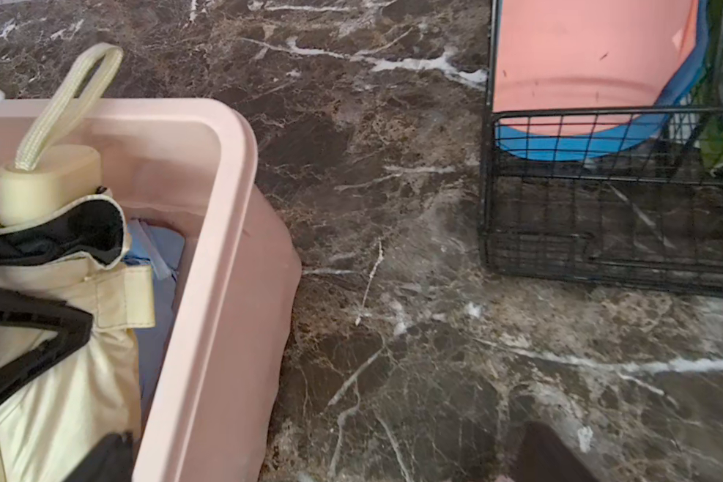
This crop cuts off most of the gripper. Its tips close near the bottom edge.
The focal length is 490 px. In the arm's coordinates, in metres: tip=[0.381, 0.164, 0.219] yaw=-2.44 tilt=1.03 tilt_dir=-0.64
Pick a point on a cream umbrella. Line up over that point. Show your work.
Cream umbrella: pixel (84, 403)
Where the gripper would land: (441, 481)
Offset right in the picture: about -0.148 m
Offset up in the picture: about 0.027 m
Picture right, in the arm's axes = (cos(yaw), sin(yaw)) = (cos(-2.44), sin(-2.44)) = (-0.764, -0.645)
Picture up, in the arm's axes = (-sin(yaw), cos(yaw)) = (0.645, -0.764)
Move = offset right * picture right + offset up * picture up = -0.148 * (-0.764, -0.645) + 0.027 * (0.645, -0.764) = (0.130, 0.075) m
Target = tip + move = (0.381, 0.164) + (0.130, 0.075) = (0.511, 0.239) m
Length of the move = sqrt(0.130^2 + 0.075^2) = 0.150 m
Lined up before moving (within 0.02 m)? 0.150 >= 0.02, so no
